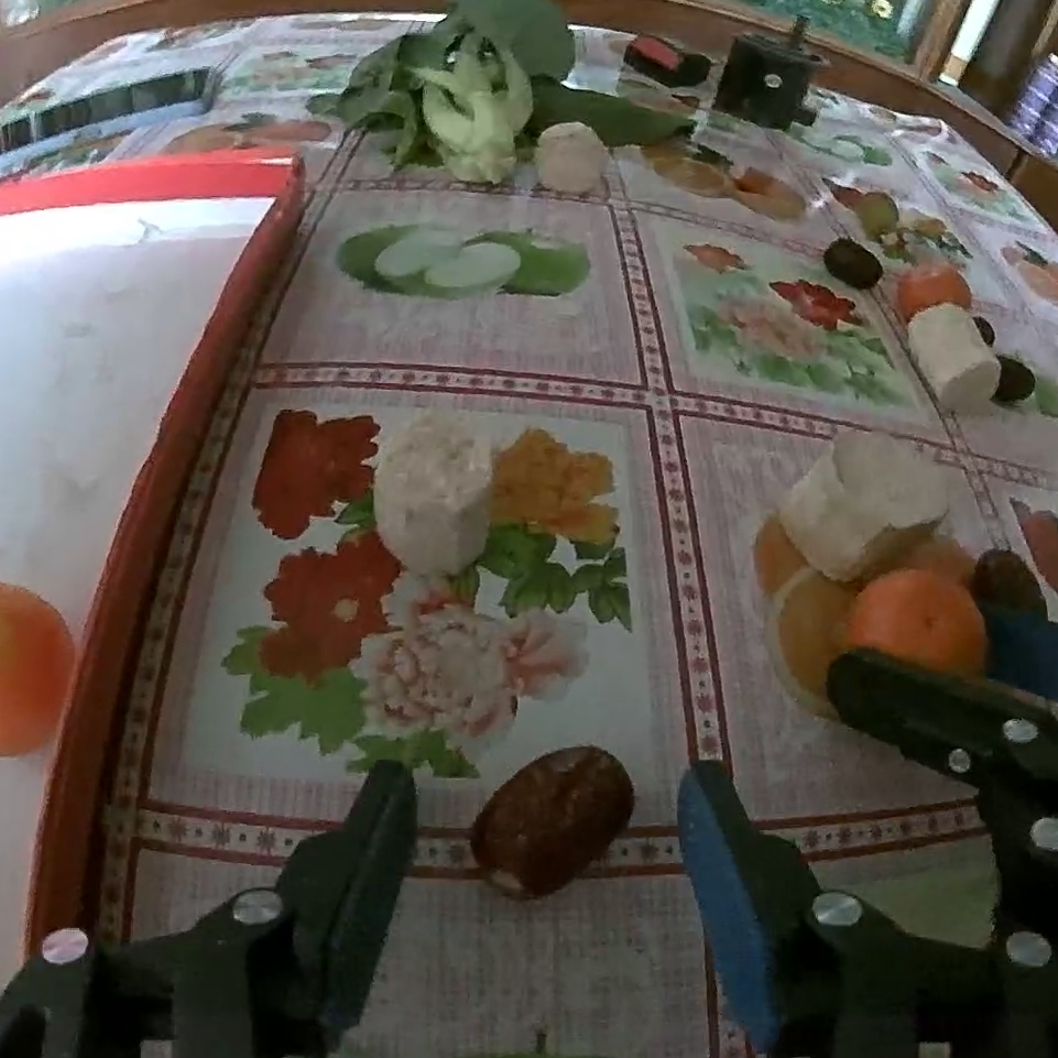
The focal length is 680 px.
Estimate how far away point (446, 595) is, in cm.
14.5
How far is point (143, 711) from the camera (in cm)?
12.0
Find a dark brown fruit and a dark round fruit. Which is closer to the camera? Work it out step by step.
Dark brown fruit: pixel (552, 819), depth ≈ 11.0 cm
Dark round fruit: pixel (1004, 581), depth ≈ 16.0 cm
Compare the depths: 11.0 < 16.0
Closer to the camera: dark brown fruit
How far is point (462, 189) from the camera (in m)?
0.231
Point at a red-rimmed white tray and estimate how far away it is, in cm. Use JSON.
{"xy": [1, 402], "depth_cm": 14.9}
